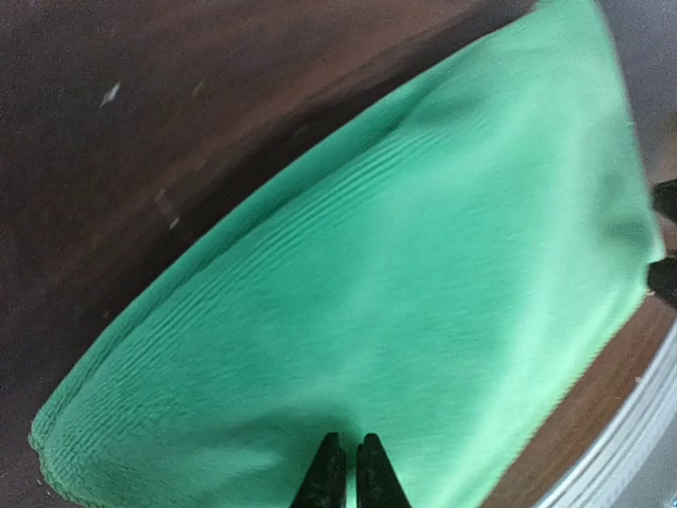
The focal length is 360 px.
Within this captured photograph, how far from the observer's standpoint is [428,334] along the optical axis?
0.10 m

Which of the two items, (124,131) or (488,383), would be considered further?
(488,383)

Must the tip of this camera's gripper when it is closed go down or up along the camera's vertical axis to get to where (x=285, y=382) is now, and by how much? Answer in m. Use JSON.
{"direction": "up", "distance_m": 0.021}

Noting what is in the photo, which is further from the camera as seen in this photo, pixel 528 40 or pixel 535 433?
pixel 535 433

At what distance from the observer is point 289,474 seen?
0.314ft

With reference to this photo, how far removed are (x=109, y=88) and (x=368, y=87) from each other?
83 millimetres

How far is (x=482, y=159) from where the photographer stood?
0.10 metres

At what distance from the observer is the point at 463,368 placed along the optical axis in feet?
0.35

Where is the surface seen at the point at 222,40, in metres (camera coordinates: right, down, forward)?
(-0.038, -0.069, 0.090)

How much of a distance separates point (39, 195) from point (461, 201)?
128mm

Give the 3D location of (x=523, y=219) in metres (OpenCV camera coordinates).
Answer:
(0.062, -0.016, 0.114)

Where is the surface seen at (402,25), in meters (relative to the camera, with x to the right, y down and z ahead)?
(0.020, -0.087, 0.109)

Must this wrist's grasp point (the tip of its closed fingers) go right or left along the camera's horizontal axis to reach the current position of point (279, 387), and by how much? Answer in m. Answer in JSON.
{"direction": "left", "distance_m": 0.019}

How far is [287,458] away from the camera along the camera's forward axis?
95 mm

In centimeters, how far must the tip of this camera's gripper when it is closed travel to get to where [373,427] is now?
1.1

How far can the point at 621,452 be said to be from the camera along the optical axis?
207mm

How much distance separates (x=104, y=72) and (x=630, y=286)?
0.807 ft

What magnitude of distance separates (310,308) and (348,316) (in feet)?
0.04

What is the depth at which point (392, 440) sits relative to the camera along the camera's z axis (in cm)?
10.2

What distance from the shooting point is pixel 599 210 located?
0.14 metres

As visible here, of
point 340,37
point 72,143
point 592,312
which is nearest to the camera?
point 72,143

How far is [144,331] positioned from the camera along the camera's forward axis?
7.8cm

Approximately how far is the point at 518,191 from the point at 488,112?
3.0 centimetres

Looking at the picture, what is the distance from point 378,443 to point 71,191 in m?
0.11

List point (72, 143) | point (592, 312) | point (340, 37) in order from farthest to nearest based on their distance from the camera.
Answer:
point (592, 312)
point (340, 37)
point (72, 143)

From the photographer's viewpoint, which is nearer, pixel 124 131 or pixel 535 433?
pixel 124 131

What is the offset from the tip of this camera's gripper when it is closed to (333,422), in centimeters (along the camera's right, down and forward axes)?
(-0.5, -0.7, 0.4)
